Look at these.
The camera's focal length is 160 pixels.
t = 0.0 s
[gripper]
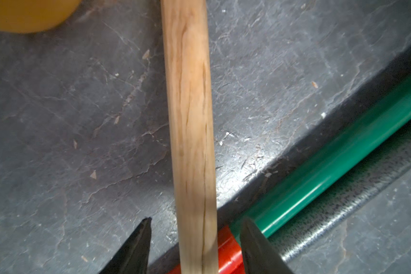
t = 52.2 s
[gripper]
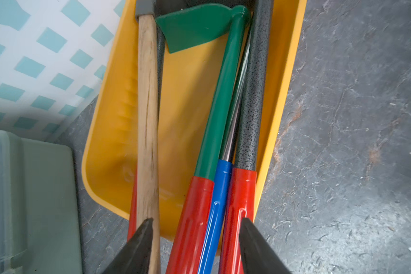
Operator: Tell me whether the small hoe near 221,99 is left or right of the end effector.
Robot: right
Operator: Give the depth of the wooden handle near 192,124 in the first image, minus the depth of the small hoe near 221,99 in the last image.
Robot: -3.9 inches
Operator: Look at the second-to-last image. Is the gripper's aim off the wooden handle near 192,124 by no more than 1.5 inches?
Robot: no
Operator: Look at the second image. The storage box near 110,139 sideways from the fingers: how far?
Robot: left by 5.3 inches
